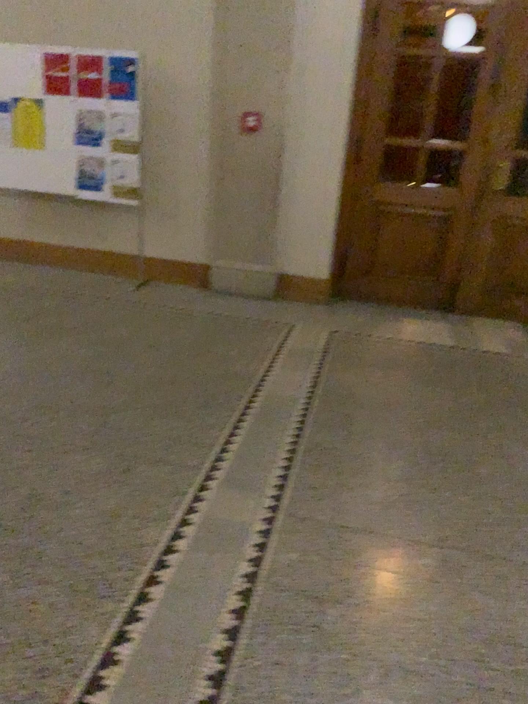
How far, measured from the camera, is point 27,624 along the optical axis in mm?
1711

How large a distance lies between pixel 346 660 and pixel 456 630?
0.39 metres

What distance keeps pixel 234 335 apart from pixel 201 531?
225 cm

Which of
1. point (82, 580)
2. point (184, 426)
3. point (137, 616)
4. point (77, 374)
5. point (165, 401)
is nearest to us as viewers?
point (137, 616)

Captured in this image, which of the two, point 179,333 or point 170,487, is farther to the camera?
point 179,333

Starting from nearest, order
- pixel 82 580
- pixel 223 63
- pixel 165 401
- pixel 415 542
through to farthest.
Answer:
pixel 82 580 < pixel 415 542 < pixel 165 401 < pixel 223 63

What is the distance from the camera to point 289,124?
491cm

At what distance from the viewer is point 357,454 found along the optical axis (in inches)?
111

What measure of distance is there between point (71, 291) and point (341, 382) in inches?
101

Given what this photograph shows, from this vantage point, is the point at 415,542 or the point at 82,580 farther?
the point at 415,542

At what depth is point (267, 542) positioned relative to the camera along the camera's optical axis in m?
2.16

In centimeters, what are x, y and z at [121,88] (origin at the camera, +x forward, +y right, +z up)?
(487, -119, 214)

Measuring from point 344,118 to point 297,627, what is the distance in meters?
4.16

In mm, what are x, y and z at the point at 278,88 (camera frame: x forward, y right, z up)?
(4805, 122, 2115)

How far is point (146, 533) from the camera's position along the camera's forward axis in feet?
7.02

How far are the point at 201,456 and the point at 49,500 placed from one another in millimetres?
690

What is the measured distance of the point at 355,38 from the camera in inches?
182

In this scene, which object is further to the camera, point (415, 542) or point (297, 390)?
point (297, 390)

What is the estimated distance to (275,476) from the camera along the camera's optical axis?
8.50 ft

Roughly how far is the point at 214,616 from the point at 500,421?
2171mm

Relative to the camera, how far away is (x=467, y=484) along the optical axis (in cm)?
265

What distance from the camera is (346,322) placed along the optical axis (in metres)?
4.88

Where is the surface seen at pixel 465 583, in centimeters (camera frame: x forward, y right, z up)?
(204, 71, -84)
